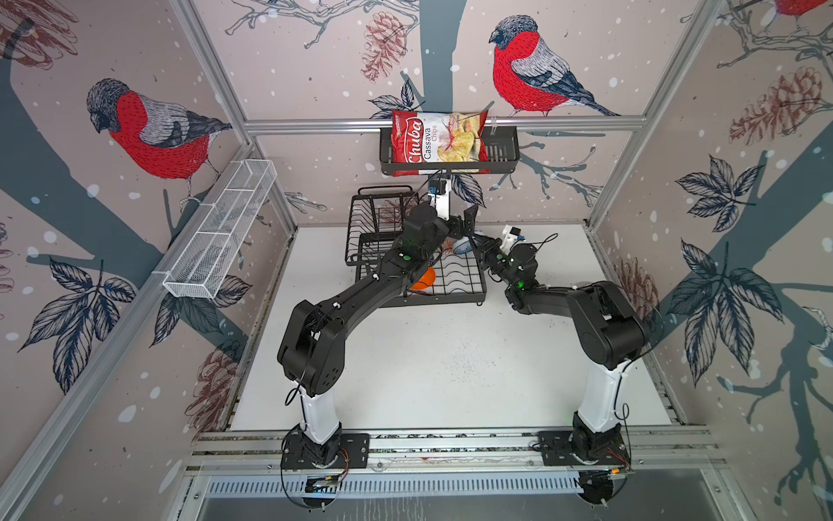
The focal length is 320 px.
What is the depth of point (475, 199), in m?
1.232
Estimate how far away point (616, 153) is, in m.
1.067
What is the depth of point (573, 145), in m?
1.052
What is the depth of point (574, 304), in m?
0.557
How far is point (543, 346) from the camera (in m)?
0.918
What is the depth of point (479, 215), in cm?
126.9
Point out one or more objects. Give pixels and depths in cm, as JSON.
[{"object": "red cassava chips bag", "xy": [417, 136], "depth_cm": 90.5}]
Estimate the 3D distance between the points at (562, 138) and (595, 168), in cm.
19.2
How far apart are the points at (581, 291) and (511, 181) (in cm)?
68.4
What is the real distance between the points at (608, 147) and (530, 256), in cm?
59.2
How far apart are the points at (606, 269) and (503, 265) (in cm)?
54.4
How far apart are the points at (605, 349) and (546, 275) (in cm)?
59.2
